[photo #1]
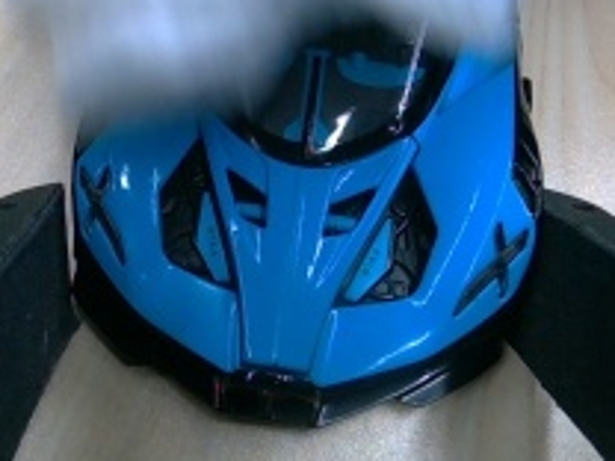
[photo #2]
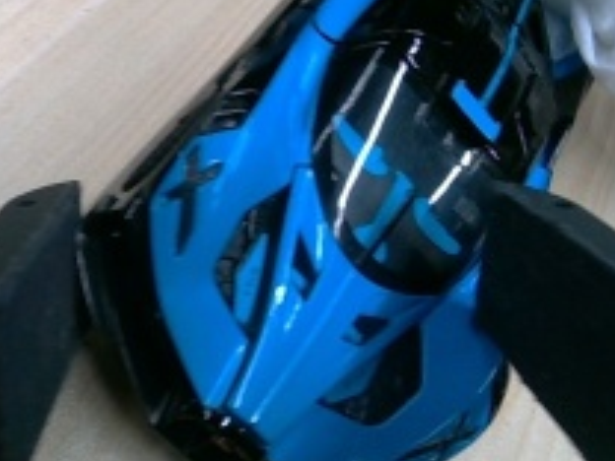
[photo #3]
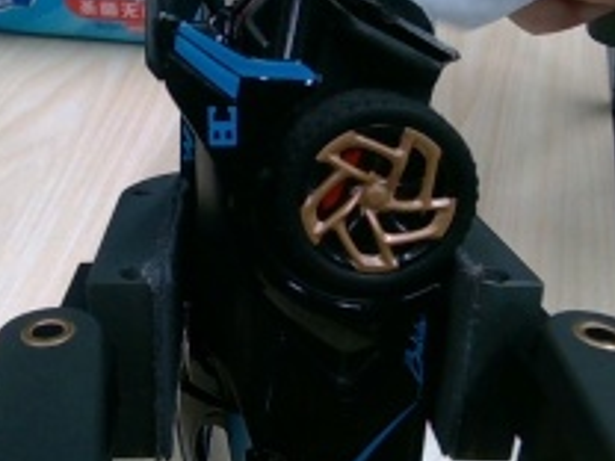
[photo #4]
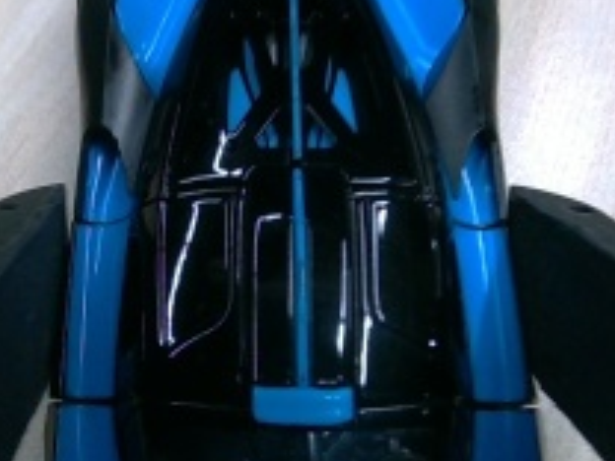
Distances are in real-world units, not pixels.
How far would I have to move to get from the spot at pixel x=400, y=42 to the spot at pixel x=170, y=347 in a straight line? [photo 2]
~56 millimetres
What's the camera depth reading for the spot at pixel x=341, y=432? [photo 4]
~74 millimetres
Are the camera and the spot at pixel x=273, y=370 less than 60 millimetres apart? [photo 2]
nope
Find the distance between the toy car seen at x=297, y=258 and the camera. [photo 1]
~80 millimetres
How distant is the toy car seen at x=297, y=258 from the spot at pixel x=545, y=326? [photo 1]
~33 millimetres
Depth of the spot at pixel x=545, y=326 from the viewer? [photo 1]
~86 millimetres
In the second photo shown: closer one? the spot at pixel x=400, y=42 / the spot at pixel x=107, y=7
the spot at pixel x=400, y=42
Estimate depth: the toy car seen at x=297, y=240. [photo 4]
~76 millimetres
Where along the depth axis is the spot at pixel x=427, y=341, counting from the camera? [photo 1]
~81 millimetres
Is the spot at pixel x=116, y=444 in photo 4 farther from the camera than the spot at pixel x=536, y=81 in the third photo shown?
nope
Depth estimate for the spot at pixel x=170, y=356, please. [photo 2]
~81 millimetres
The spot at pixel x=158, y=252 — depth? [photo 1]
~80 millimetres
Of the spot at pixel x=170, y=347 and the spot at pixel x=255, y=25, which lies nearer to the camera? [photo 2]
the spot at pixel x=170, y=347
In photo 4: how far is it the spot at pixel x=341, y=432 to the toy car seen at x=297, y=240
~22 millimetres
